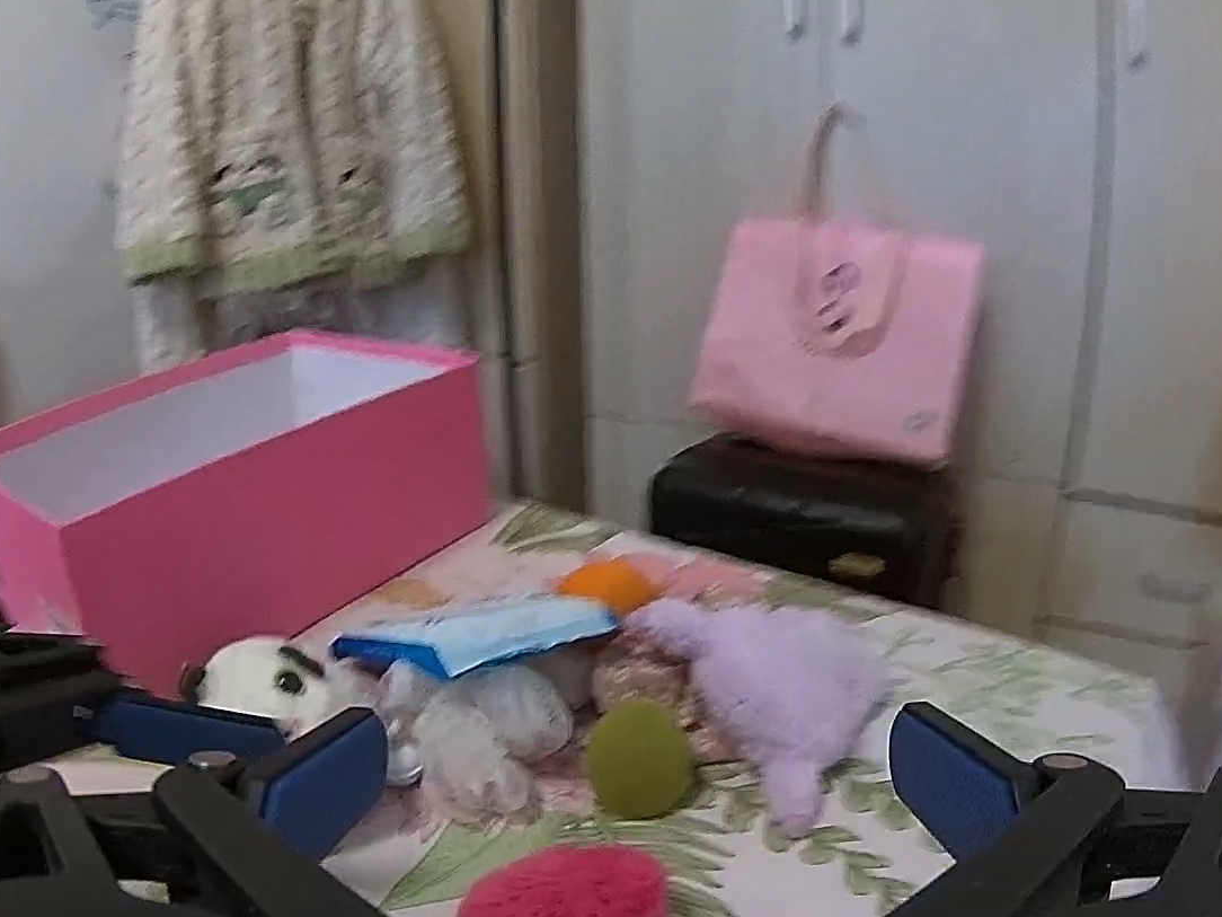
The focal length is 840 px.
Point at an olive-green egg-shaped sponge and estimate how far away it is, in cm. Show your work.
Position in the image: (638, 758)
Edges: (586, 760), (693, 760)
Size in pixels = 693 - 586 = 107 px
Real size ≈ 4.0 cm
Distance = focal length × real size / size in pixels = 840 × 4.0 / 107 = 31.4 cm
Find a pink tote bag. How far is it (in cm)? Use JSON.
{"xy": [839, 340], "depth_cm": 92.8}
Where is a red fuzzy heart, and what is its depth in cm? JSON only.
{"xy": [576, 900], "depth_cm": 22.9}
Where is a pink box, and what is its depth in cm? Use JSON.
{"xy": [226, 497], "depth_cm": 36.1}
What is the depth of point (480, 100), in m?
1.25
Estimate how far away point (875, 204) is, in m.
0.96
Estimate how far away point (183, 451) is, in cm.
53.7
